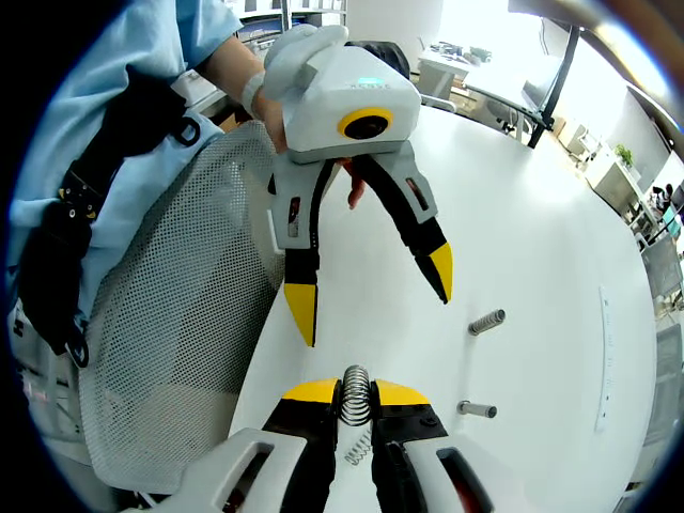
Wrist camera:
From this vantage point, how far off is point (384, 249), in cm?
27.6 centimeters.
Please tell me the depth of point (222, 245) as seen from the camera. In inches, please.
9.0 inches.
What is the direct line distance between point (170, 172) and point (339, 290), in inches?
8.6 inches.
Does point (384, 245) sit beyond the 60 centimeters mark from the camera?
No.
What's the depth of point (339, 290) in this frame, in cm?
25.3 centimeters.
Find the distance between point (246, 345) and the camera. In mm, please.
260 millimeters.
